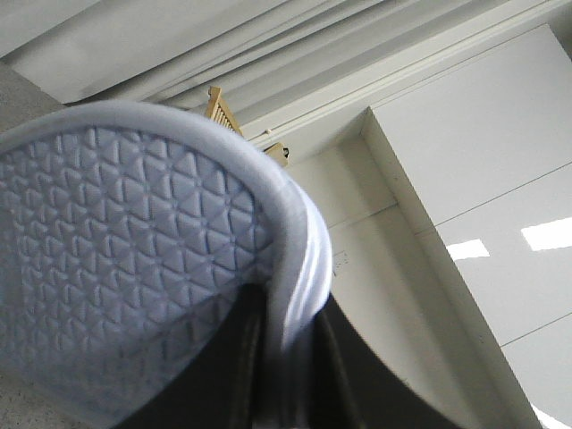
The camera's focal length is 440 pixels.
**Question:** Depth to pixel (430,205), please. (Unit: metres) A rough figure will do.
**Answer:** approximately 1.40 m

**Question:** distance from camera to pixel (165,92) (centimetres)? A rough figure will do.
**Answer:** approximately 99 cm

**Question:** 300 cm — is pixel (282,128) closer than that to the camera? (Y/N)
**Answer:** Y

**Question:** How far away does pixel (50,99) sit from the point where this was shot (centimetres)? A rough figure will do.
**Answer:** approximately 74 cm

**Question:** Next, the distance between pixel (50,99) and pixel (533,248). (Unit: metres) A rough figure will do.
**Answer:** approximately 1.30 m

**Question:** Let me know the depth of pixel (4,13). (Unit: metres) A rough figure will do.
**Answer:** approximately 0.60 m

